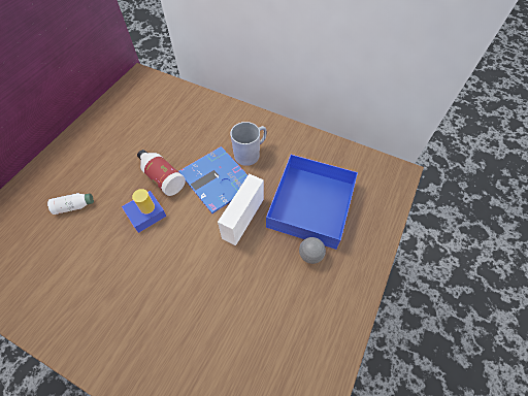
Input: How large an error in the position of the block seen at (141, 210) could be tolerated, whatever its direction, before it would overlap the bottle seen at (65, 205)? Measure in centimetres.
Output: 9
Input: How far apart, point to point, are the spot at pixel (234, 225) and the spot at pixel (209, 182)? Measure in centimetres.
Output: 23
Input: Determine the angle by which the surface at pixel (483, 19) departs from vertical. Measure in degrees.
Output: 0
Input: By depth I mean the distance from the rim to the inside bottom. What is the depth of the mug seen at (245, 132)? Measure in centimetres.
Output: 10
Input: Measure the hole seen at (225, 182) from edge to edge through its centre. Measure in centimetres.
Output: 3
